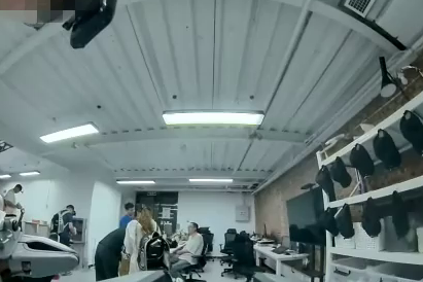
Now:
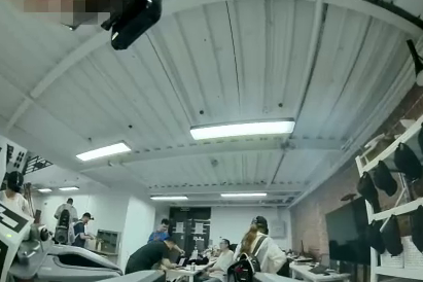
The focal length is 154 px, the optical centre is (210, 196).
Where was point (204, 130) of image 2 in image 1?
[176, 115]
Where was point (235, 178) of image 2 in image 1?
[203, 164]
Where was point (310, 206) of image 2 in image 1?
[272, 192]
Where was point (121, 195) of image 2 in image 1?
[86, 179]
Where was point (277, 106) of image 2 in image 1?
[248, 98]
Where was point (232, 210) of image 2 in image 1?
[198, 195]
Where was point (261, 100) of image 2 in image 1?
[235, 91]
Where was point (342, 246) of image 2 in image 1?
[301, 229]
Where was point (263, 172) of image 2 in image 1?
[231, 159]
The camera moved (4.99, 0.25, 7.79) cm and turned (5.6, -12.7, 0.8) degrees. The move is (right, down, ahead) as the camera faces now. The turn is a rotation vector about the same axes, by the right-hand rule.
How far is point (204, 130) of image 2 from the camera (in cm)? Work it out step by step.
In image 1: (176, 115)
Lens distortion: too large to triangulate
Depth by eye ≈ 166.3 cm
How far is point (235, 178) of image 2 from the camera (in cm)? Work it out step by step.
In image 1: (203, 164)
Lens distortion: small
Without the rotation = (203, 164) rotated by (-5.6, 12.7, -0.8) degrees = (237, 179)
Parallax in x = 237 − 235 = 2 px, too small to triangulate
Depth by eye ≈ 387.1 cm
